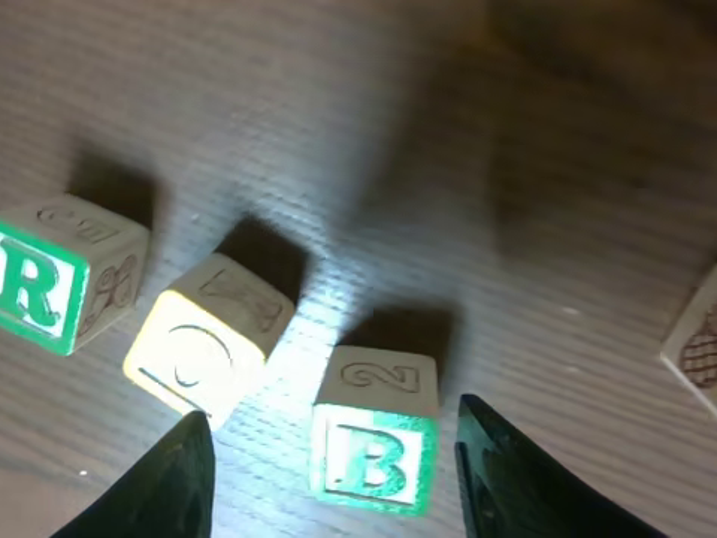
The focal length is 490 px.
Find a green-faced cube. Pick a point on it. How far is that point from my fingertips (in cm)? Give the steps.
Where the fingertips would meet: pixel (320, 444), depth ≈ 9.5 cm
Green-faced cube: pixel (61, 254), depth ≈ 11.6 cm
Forward = object depth - fingertip depth = 11.6 - 9.5 = 2.1 cm
Right of the fingertips ≈ -6.2 cm
Down from the fingertips ≈ -3.8 cm
Total distance = √(forward² + right² + down²) = √(2.1² + (-6.2)² + (-3.8)²) = 7.6 cm
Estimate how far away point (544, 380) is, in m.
0.14
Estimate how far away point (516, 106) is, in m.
0.12
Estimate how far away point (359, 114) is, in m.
0.12
